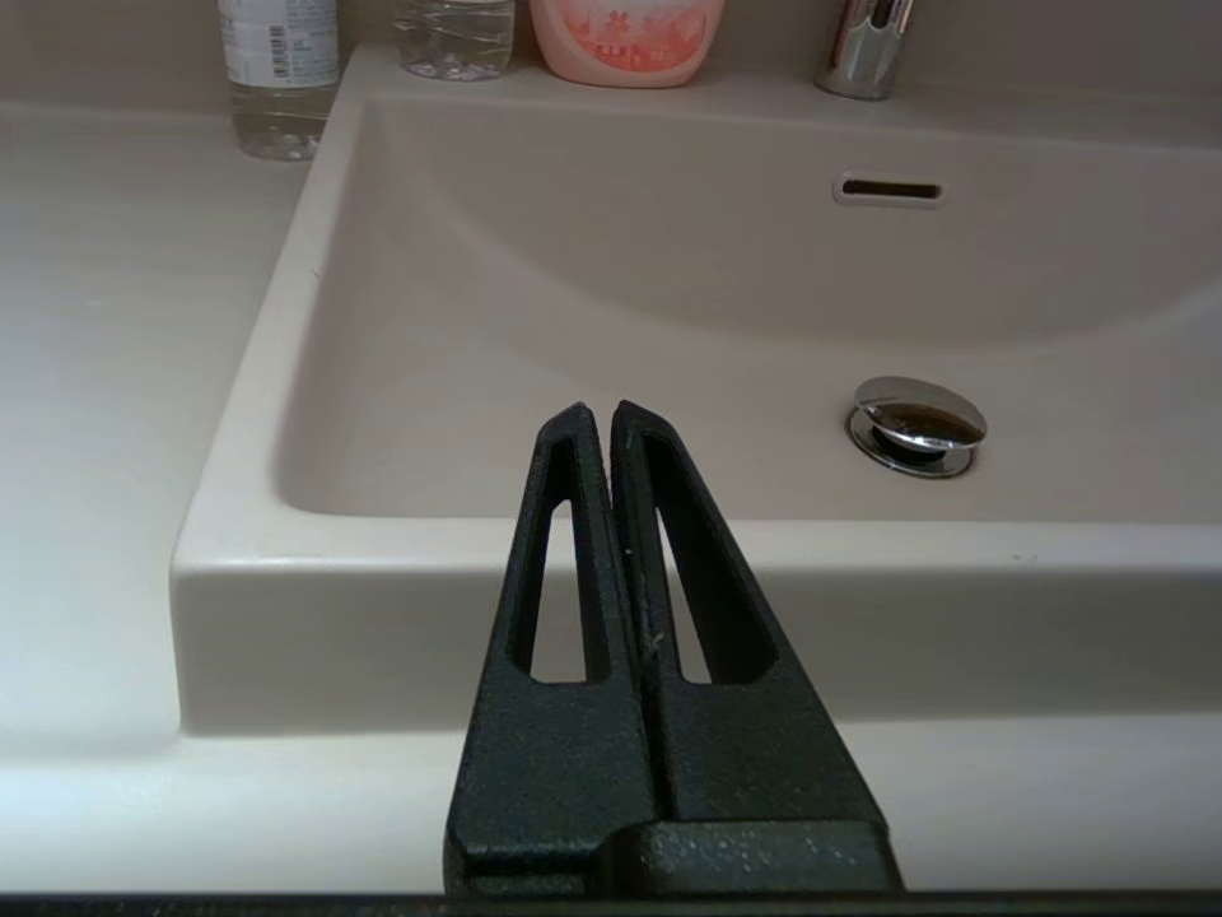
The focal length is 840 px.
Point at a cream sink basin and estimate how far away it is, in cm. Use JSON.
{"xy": [570, 243], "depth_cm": 45.1}
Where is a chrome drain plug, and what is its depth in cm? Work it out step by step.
Pixel: (915, 424)
Endpoints: (855, 407), (975, 447)
Size in the image = sqrt((975 - 855)^2 + (447 - 407)^2) = 126 px
Actual size ≈ 5.8 cm
Depth = focal length * actual size / size in the image = 840 * 5.8 / 126 = 38.7 cm
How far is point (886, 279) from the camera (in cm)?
47.3
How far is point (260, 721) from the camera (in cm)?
19.0
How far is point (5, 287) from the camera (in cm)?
34.1
